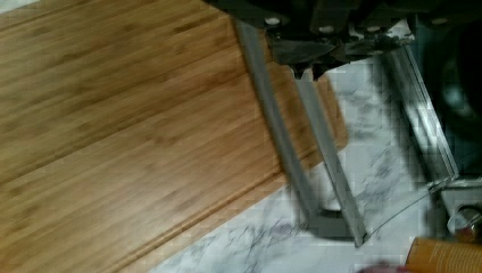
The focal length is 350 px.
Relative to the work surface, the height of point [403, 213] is 0 inches.
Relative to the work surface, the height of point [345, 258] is 0 inches.
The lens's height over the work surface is 16 inches.
